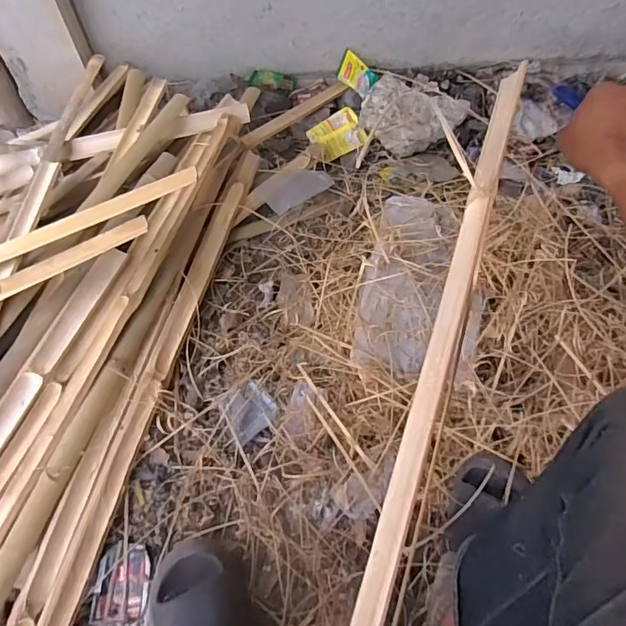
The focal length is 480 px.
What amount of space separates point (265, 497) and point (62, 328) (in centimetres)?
41.5

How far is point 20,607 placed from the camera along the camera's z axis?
66.7 cm

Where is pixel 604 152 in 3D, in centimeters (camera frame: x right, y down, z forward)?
(27.1, -15.1, 43.9)

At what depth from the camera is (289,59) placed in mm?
1097

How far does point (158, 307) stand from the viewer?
0.825 metres

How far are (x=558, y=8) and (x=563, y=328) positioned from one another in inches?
30.07

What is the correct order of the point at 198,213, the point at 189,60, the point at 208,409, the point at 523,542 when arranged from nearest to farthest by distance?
the point at 523,542
the point at 208,409
the point at 198,213
the point at 189,60

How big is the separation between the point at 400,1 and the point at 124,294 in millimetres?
847

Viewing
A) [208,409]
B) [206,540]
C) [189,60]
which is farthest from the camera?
[189,60]

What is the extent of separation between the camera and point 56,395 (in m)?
0.749

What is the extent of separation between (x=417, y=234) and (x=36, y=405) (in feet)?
2.222

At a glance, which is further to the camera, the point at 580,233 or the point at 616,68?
the point at 616,68

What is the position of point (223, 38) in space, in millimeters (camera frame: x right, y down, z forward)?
(-202, -622, 1026)

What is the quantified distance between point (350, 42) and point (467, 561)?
3.419ft

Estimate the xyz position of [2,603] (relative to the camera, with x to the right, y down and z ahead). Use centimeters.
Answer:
(-40.6, 37.4, 66.5)

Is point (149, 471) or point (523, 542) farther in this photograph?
point (149, 471)

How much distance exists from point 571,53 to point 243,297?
1.002 meters

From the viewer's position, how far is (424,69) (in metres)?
1.144

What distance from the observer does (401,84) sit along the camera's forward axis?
1039 mm

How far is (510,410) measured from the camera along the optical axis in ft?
2.432

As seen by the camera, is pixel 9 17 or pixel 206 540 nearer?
pixel 206 540

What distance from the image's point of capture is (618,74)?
3.840 ft

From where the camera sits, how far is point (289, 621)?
0.688 meters
